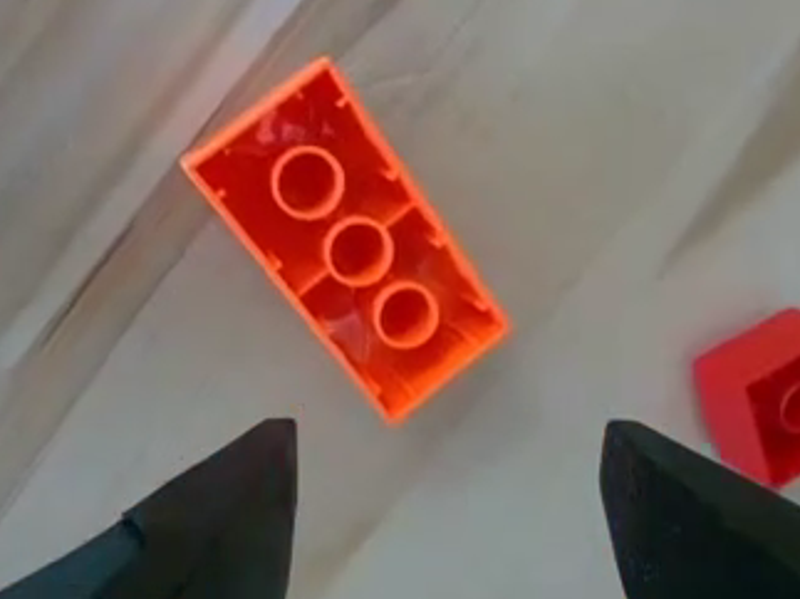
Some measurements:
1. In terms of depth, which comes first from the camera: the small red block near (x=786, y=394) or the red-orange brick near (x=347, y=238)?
The red-orange brick, I think.
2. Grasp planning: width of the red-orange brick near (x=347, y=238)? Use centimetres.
That'd be about 3.1 centimetres.
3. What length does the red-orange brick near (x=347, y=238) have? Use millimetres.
Around 63 millimetres long.
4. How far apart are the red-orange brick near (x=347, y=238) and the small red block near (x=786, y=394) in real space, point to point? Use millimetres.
Looks like 112 millimetres.
